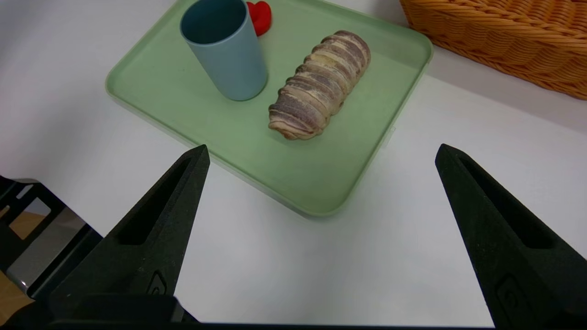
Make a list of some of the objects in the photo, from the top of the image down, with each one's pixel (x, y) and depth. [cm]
1. red object: [260, 12]; 40.2 cm
2. blue cup: [221, 34]; 34.3 cm
3. brown wicker basket: [542, 43]; 27.0 cm
4. green tray: [160, 78]; 41.5 cm
5. striped bread loaf: [318, 88]; 32.1 cm

